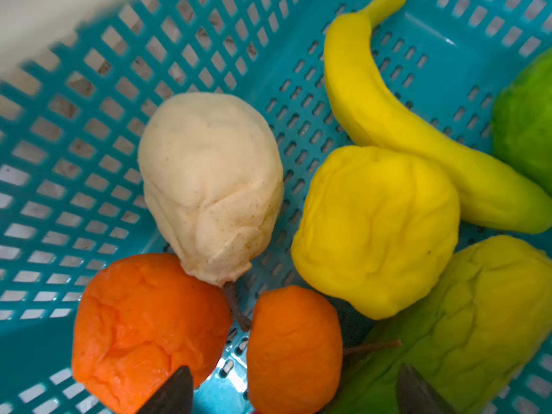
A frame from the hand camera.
Q: With x increasing rightward, is the step dx from the image centre to the curved yellow banana positive?
A: Yes
Q: Is the curved yellow banana more or less of a hazard to an arm working on the right side of the view than to one on the left?
A: More
Q: From which side of the photo should a sideways-moving cover start so that the green-yellow oblong mango stays visible longer than the small wrinkled orange toy fruit at 292,321, right or left?
A: Left
Q: Of the green-yellow oblong mango and the small wrinkled orange toy fruit at 292,321, how many sit further left in the photo than the small wrinkled orange toy fruit at 292,321: none or one?
A: None
Q: If you rotated this photo by 180 degrees, would the green-yellow oblong mango be the higher of the two, compared with the lumpy yellow round fruit at 373,229?
A: Yes
